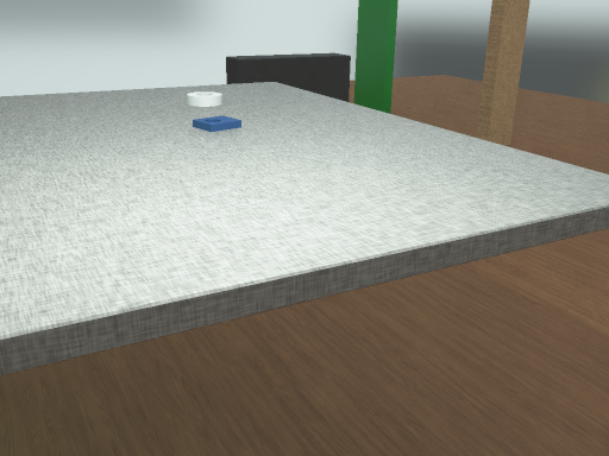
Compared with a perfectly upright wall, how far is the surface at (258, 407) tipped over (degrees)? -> Approx. 90°
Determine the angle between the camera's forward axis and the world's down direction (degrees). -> Approx. 69°
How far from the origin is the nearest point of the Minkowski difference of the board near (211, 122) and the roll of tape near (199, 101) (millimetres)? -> Approx. 164 mm
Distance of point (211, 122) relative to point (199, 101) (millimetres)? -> Approx. 229 mm
